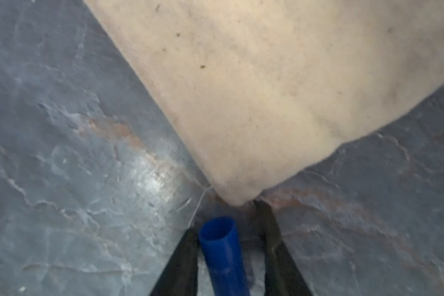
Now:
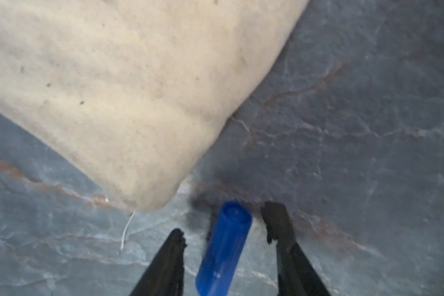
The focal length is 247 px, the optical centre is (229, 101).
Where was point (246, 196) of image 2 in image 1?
[383, 227]
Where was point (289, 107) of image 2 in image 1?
out of view
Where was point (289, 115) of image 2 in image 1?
out of view
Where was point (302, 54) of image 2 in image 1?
out of view
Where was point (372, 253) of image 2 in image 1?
out of view
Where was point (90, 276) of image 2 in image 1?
hidden
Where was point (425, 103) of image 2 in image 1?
out of view
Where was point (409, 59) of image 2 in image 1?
out of view
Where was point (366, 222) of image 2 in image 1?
out of view
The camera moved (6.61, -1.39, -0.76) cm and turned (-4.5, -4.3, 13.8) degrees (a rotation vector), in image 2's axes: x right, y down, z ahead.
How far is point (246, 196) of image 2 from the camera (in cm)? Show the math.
Same point in image 1: (383, 227)
Lens distortion: small, but non-square pixels can throw off triangulation
Estimated depth ≈ 9.8 cm
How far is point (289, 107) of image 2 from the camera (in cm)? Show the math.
Same point in image 1: out of view, so can't triangulate
Estimated depth ≈ 8.9 cm
